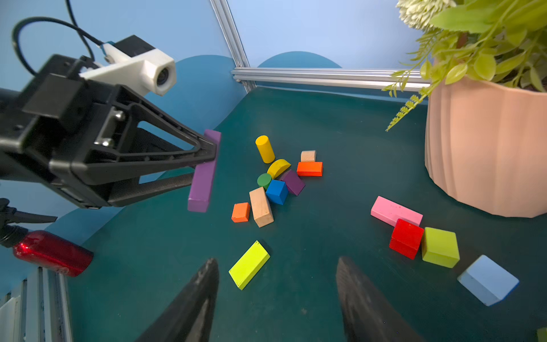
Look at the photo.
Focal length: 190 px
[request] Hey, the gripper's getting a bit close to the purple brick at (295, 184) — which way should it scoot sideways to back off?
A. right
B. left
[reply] B
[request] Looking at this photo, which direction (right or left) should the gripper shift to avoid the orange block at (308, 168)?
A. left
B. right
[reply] A
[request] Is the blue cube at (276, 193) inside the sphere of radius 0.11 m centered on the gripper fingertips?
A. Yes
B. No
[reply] B
